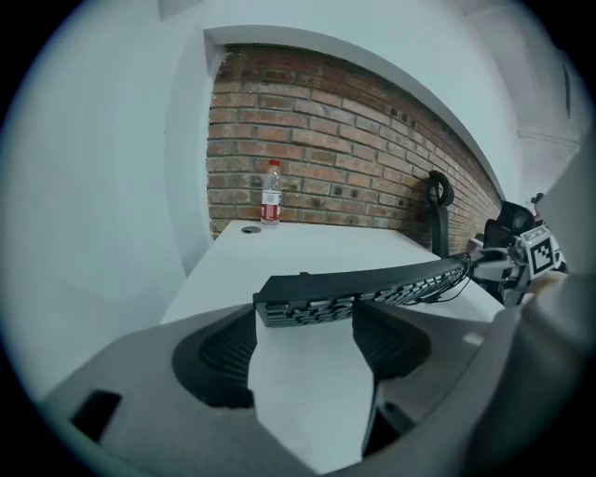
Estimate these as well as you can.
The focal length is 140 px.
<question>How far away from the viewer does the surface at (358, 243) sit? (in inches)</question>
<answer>About 18.0 inches from the camera.</answer>
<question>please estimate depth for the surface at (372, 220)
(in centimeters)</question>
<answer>Around 62.6 centimeters.</answer>
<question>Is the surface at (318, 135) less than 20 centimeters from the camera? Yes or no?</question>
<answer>no</answer>
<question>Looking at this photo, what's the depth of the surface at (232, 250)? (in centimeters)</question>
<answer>Depth: 32.7 centimeters.</answer>
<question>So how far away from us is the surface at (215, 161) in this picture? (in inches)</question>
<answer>Roughly 16.5 inches.</answer>
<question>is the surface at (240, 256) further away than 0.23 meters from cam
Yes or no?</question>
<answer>yes</answer>
